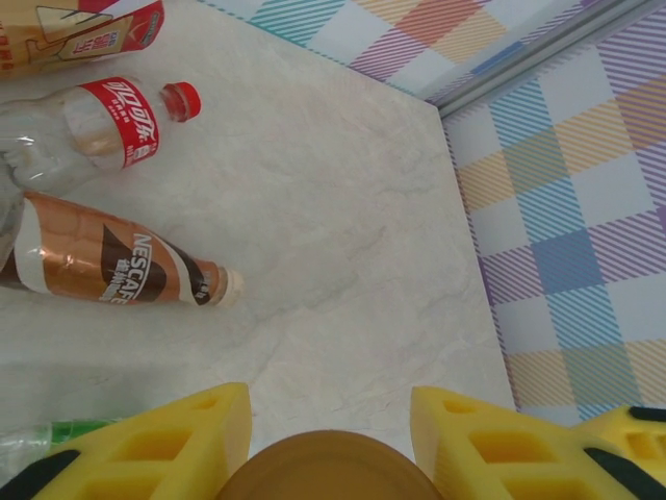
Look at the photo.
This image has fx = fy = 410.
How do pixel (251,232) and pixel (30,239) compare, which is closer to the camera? Pixel (30,239) is closer to the camera.
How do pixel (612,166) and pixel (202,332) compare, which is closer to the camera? Pixel (202,332) is closer to the camera.
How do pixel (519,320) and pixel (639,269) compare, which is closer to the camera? Pixel (639,269) is closer to the camera.
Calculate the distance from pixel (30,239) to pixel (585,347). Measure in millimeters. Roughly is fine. 706 mm
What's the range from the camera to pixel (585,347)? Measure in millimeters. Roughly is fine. Estimated at 623 mm.
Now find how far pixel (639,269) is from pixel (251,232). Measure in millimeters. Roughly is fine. Looks like 551 mm.
